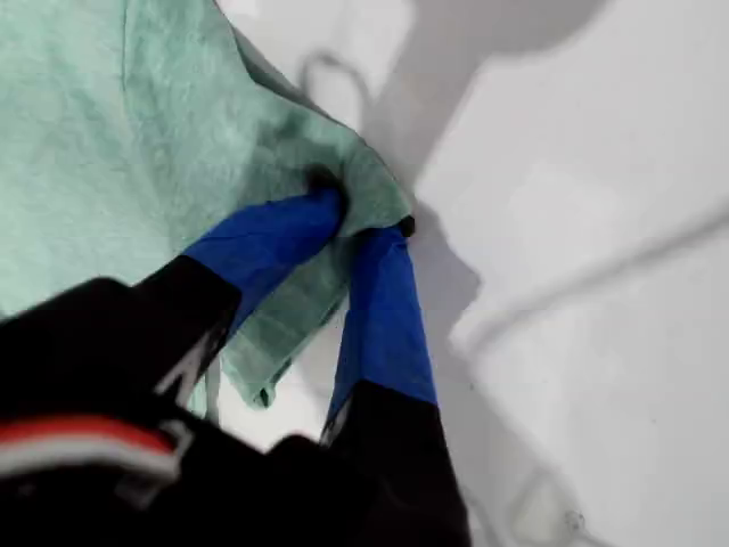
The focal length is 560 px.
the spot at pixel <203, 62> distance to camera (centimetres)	18
